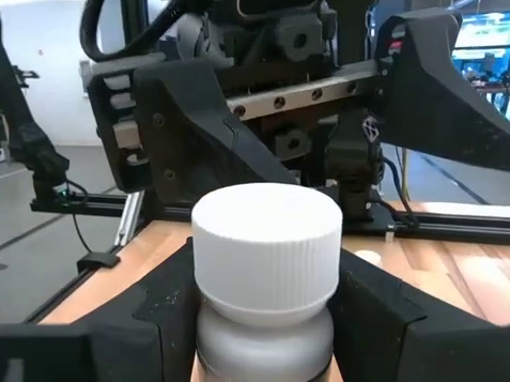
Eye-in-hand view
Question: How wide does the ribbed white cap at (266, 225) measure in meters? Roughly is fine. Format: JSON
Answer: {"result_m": 0.03}

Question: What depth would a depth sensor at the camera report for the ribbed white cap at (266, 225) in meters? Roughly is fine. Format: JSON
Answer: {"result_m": 0.07}

